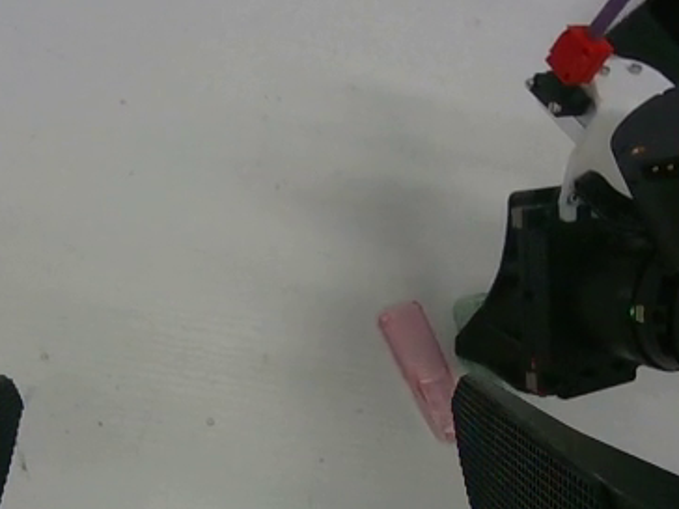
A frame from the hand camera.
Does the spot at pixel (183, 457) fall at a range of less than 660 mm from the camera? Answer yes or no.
yes

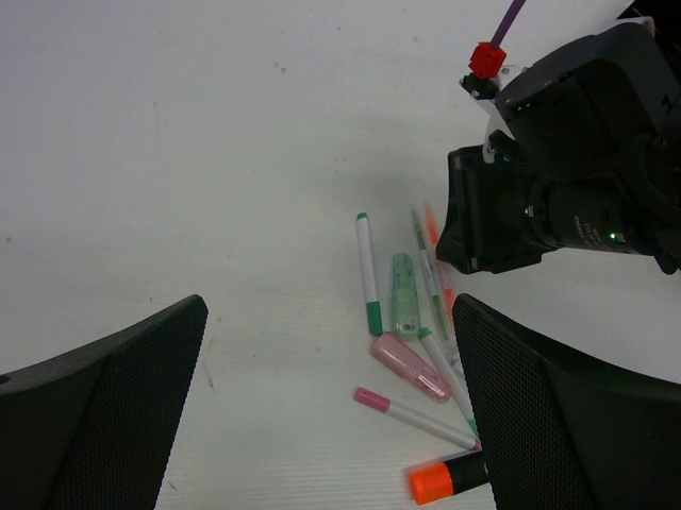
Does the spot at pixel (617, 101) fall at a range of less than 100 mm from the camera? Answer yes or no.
no

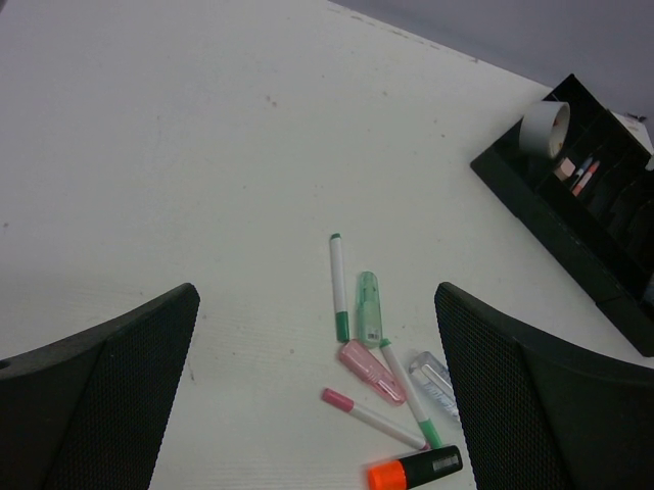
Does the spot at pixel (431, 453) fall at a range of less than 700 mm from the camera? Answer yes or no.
yes

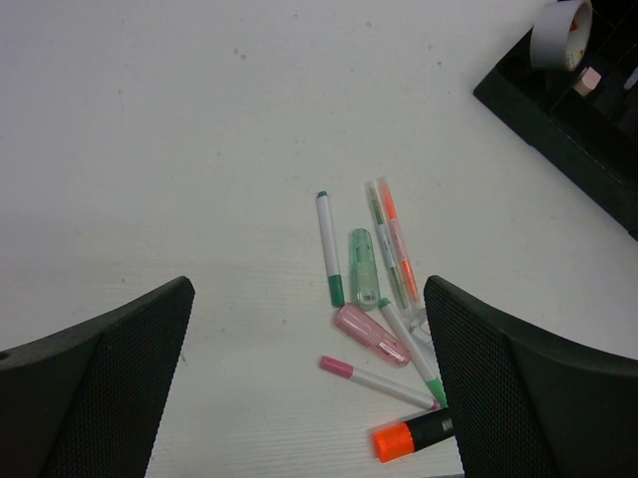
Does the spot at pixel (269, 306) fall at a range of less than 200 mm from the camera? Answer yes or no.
no

